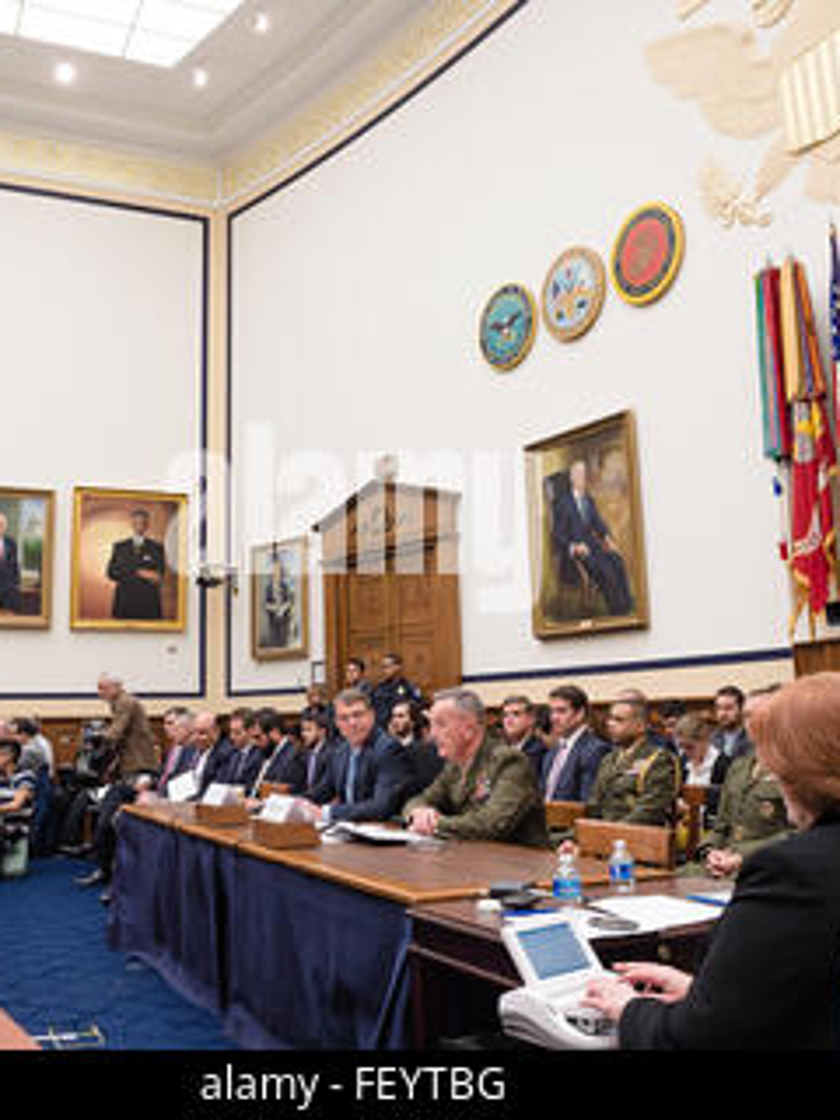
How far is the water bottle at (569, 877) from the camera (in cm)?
294.1
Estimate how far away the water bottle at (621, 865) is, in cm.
322.1
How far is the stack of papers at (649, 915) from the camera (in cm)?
275.2
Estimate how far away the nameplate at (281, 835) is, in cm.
425.8
